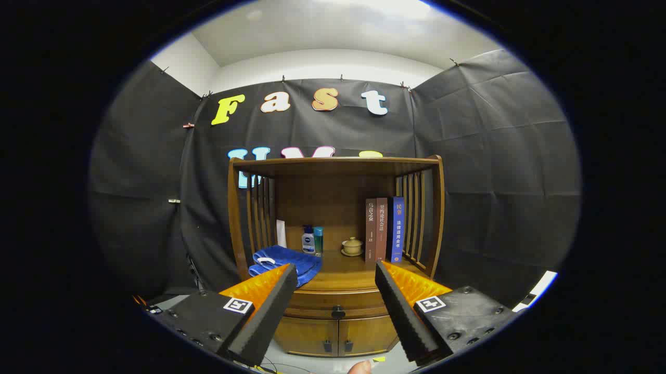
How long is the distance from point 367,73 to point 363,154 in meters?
1.038

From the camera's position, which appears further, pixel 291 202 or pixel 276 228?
pixel 291 202

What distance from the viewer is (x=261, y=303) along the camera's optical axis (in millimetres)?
73

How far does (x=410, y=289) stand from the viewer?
0.087m

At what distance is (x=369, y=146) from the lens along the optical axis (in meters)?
1.134

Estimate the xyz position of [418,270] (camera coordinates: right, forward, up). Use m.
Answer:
(0.260, 0.447, -0.282)

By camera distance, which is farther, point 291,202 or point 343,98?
point 343,98

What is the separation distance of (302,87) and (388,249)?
147.1 cm

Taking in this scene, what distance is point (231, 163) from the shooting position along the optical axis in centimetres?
38.2

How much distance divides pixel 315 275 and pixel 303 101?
1.306 meters

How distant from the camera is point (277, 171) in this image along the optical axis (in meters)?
0.511

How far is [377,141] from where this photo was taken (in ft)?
3.740

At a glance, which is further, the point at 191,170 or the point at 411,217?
the point at 191,170

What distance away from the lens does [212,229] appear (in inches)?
39.50

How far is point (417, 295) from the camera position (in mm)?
78

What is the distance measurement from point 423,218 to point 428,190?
56.9 cm

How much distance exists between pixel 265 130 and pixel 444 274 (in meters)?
1.677

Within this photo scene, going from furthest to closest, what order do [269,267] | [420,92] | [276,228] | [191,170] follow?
[420,92], [191,170], [276,228], [269,267]

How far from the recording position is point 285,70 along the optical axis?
117.4 centimetres

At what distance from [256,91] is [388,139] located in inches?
48.10

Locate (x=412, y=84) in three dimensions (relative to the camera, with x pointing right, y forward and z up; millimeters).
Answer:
(758, 1241, 1265)

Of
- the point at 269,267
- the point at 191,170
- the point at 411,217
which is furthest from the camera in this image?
the point at 191,170

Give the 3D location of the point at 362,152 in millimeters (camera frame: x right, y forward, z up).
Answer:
(177, 1124, 321)
